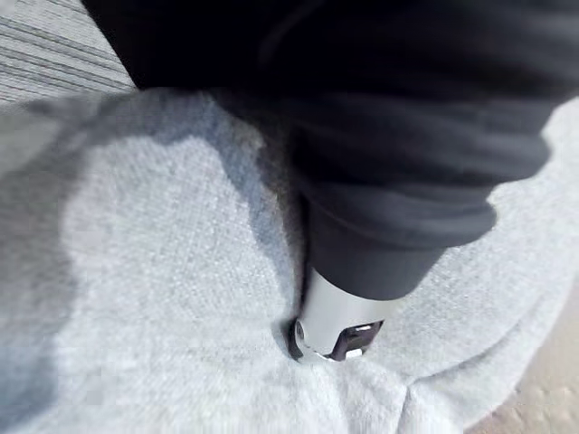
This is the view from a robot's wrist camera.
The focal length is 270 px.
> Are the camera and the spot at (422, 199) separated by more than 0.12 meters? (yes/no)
no
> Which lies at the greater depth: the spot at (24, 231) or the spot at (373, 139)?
spot at (24, 231)
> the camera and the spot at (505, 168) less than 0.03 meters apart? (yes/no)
no
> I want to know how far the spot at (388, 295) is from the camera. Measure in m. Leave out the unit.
0.078
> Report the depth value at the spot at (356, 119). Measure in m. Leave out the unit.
0.061
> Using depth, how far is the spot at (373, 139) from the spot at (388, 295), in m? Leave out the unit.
0.044
